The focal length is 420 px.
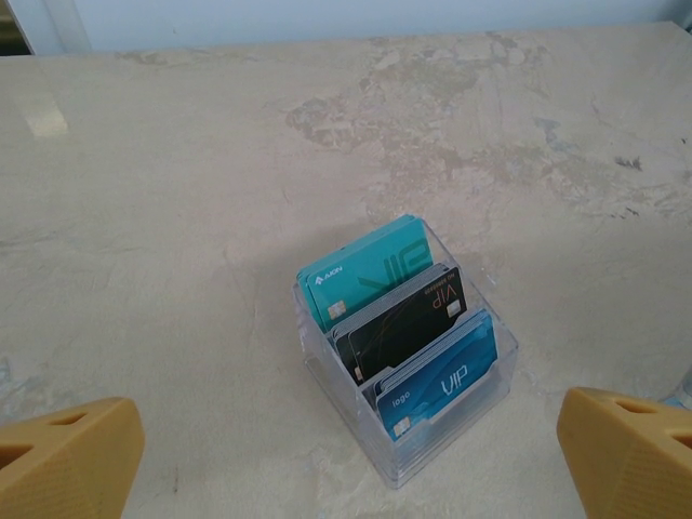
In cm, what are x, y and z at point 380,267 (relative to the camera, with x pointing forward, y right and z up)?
(25.8, 2.3, -0.7)

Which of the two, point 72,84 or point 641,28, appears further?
point 641,28

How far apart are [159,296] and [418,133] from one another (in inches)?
11.53

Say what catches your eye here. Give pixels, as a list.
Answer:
- clear plastic card box [402, 357]

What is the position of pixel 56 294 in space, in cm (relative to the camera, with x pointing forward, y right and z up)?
(28.9, -19.7, -2.6)

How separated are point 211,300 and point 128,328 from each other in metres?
0.057

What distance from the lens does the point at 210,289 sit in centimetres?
30.5

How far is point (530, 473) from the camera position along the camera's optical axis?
10.12 inches

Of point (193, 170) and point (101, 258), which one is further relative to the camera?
point (193, 170)

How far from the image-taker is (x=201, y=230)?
333mm

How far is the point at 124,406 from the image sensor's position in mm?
89

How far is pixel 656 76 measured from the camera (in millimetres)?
559

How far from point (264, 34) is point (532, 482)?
57.2 centimetres

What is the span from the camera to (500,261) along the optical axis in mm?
349

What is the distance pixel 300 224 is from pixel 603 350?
0.252m

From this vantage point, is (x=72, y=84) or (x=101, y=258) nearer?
(x=101, y=258)

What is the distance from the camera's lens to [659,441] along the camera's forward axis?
6.6cm

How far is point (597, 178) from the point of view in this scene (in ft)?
1.392
